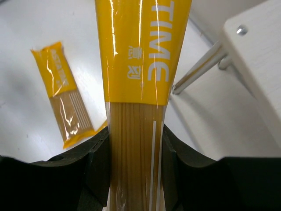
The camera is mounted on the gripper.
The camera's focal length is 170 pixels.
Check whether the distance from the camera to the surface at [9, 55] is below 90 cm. Yes.
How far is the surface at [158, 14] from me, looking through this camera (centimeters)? 10 cm.
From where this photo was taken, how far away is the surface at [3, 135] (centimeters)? 48 cm.
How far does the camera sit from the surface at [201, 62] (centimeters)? 29 cm.
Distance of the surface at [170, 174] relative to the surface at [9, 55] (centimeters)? 63 cm.
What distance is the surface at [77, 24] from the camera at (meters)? 0.55 m.
